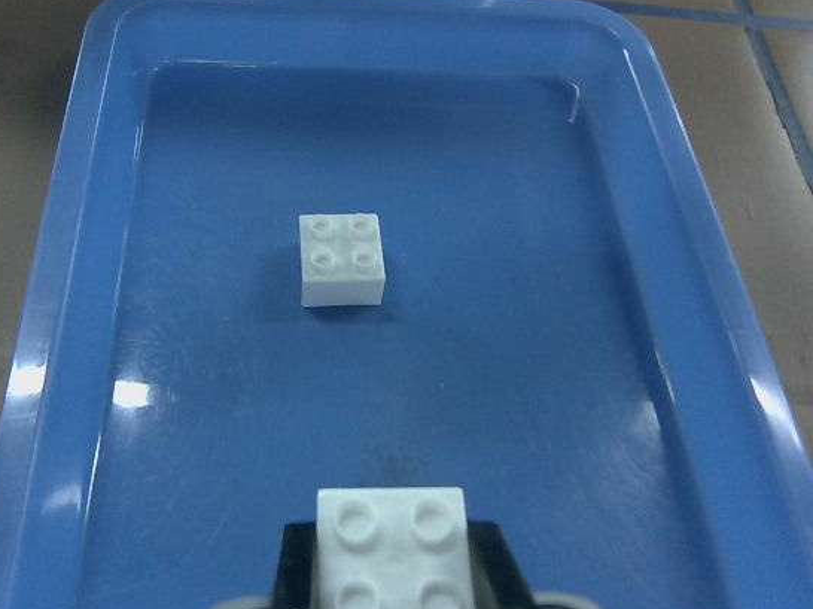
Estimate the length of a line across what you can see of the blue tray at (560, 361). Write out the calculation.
Physical size ≈ 26.5 cm
Edges: (21, 326), (757, 326)
Size in pixels = 757 − 21 = 736 px
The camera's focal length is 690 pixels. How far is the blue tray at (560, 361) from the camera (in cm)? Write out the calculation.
Distance = focal length × physical size ÷ size in pixels = 690 × 26.5 ÷ 736 = 24.8 cm
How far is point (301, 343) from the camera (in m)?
0.272
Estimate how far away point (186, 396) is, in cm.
25.7
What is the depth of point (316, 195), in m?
0.311
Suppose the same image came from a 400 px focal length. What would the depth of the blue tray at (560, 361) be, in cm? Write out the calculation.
Distance = focal length × physical size ÷ size in pixels = 400 × 26.5 ÷ 736 = 14.4 cm
